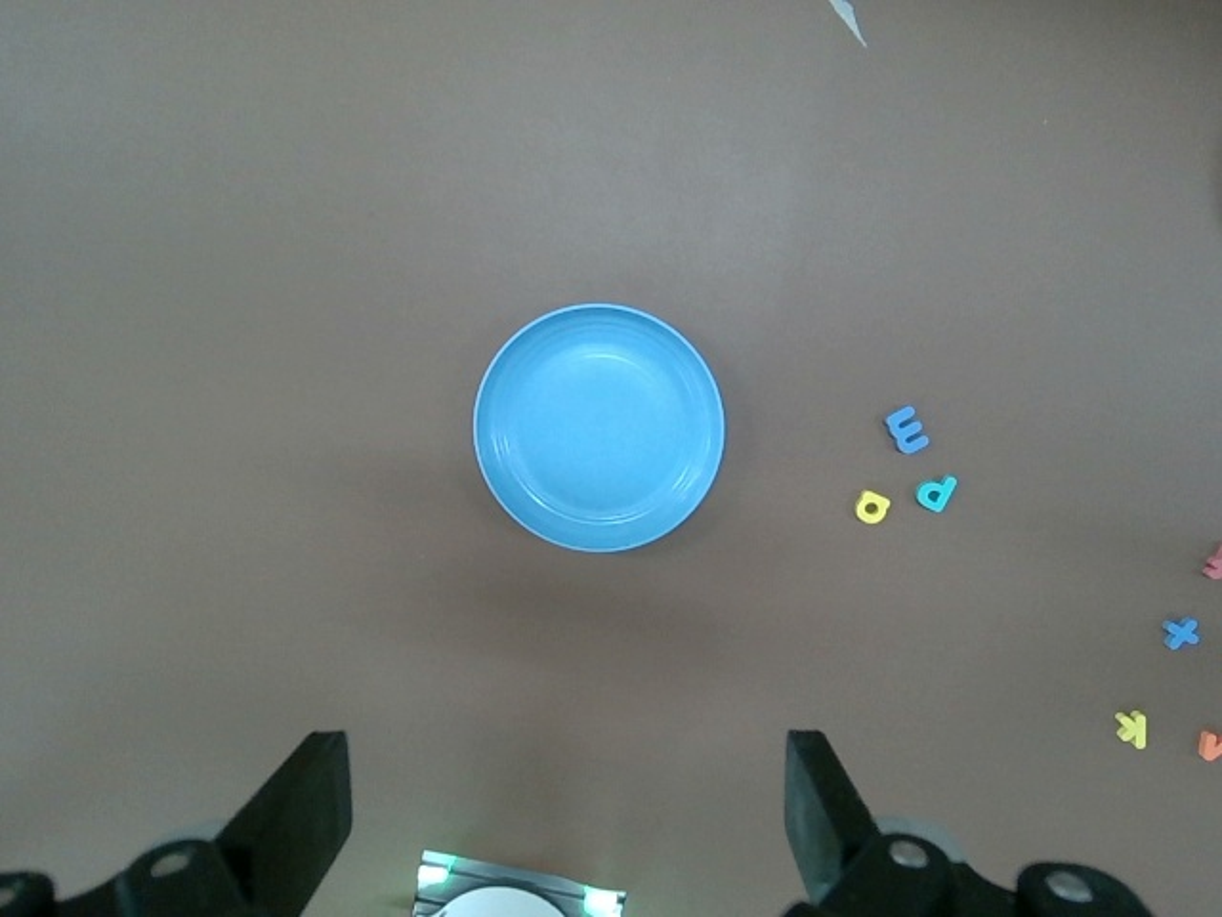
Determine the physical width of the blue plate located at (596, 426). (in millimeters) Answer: Approximately 199mm
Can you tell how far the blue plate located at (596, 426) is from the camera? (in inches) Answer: Approximately 23.6in
